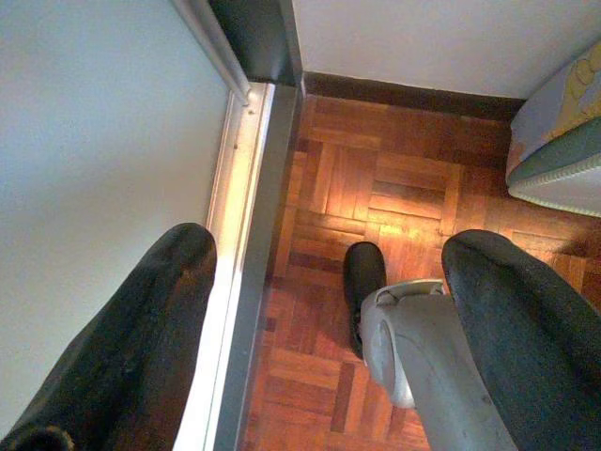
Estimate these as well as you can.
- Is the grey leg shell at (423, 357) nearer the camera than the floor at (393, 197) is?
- yes
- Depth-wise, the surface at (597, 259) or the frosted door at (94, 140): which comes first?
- The frosted door at (94, 140).
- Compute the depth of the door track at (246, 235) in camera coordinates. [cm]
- I'd say 58.0 cm.
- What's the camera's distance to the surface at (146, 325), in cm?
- That's 6.3 cm.
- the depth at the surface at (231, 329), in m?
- That's 0.587 m.
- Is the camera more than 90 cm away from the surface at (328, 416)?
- no
